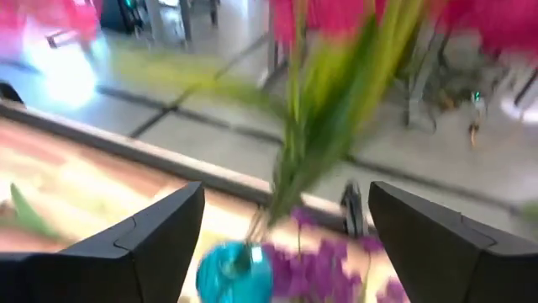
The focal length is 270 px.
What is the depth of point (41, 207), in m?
0.357
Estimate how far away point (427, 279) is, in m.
0.076
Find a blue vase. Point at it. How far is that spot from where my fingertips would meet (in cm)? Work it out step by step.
Where the fingertips would meet: pixel (293, 195), depth ≈ 10.9 cm
Blue vase: pixel (227, 284), depth ≈ 20.2 cm
Ahead = object depth - fingertip depth = 20.2 - 10.9 = 9.3 cm
Right of the fingertips ≈ -4.0 cm
Down from the fingertips ≈ 8.2 cm
Straight-line distance = sqrt(ahead^2 + right^2 + down^2) = sqrt(9.3^2 + (-4.0)^2 + 8.2^2) = 13.0 cm
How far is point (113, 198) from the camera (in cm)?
37.2
